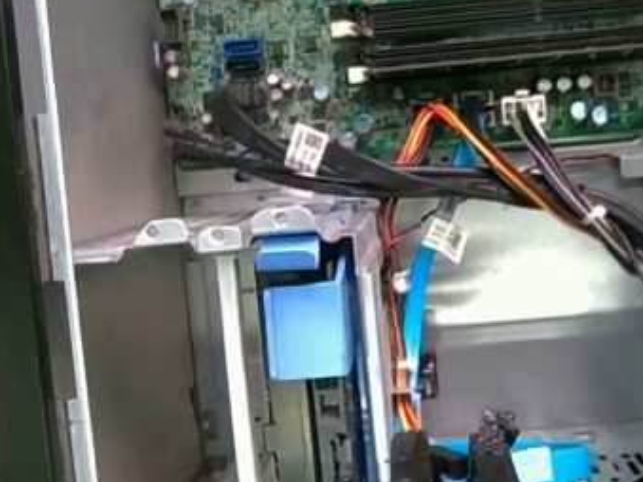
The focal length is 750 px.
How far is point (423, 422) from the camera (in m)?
0.365
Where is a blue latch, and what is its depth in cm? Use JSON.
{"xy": [302, 278], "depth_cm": 21.0}
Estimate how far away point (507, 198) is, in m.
0.294
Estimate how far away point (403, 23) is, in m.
0.333
